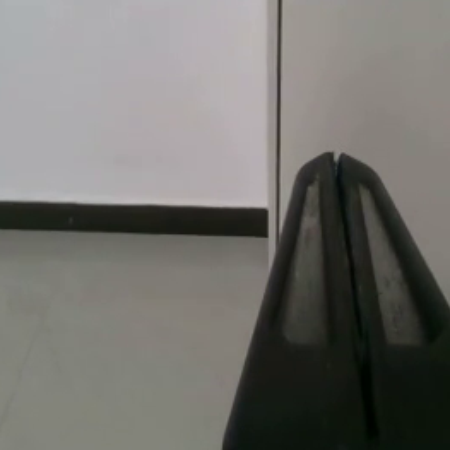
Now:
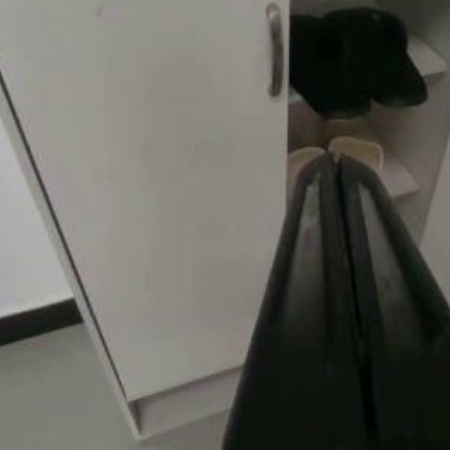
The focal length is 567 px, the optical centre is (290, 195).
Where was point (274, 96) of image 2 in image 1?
out of view
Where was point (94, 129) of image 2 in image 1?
out of view
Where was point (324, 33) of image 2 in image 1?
out of view
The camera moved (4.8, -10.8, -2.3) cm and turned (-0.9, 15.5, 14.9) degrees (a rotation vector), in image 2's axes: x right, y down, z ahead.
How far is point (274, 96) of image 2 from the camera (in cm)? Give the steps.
Match in image 1: out of view, so can't triangulate
Depth ~ 48.2 cm
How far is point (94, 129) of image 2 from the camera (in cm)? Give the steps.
Match in image 1: out of view, so can't triangulate
Depth ~ 43.5 cm
